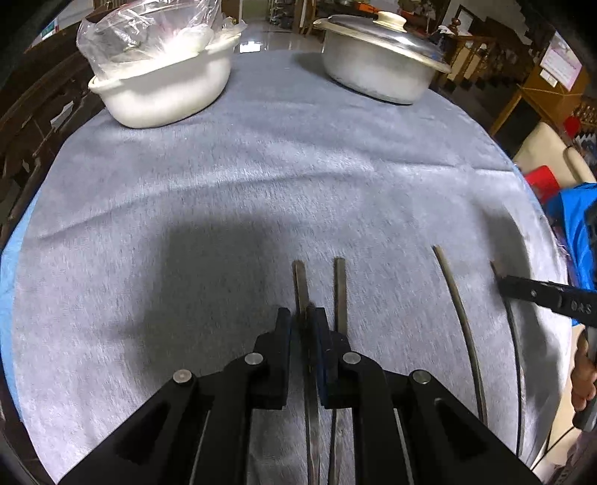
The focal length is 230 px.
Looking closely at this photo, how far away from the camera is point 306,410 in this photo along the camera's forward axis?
0.347 ft

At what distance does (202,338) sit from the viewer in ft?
0.38

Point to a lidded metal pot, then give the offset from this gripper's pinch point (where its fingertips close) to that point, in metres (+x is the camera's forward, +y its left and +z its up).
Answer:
(377, 71), offset (0.082, -0.104, 0.277)

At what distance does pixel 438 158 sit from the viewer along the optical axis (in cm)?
21.7

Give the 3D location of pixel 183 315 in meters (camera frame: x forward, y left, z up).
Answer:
(0.118, 0.066, -0.035)

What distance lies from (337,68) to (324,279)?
29.9 cm

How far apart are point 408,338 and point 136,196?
225 millimetres

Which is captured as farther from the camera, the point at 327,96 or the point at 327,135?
the point at 327,96

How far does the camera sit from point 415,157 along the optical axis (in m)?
0.21

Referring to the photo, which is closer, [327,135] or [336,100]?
[327,135]

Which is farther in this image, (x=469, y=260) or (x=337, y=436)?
(x=469, y=260)

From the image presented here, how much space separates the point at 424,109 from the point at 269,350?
1.343 feet

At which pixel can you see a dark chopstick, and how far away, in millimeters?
[299,280], 136 millimeters

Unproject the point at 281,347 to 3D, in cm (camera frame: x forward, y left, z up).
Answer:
(8.5, 0.6, -3.6)

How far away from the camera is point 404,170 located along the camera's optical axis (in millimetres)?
193

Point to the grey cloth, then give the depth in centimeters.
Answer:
(261, 179), 16.5 centimeters

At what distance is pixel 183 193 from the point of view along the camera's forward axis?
0.15 metres

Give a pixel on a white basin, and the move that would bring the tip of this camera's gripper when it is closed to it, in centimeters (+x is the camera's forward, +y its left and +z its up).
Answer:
[161, 97], offset (1.7, 12.9, 18.4)

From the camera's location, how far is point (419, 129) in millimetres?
240

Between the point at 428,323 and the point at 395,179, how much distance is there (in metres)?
0.13

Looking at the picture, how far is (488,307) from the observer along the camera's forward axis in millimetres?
145

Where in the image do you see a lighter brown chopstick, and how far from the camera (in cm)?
(457, 305), 14.2 cm
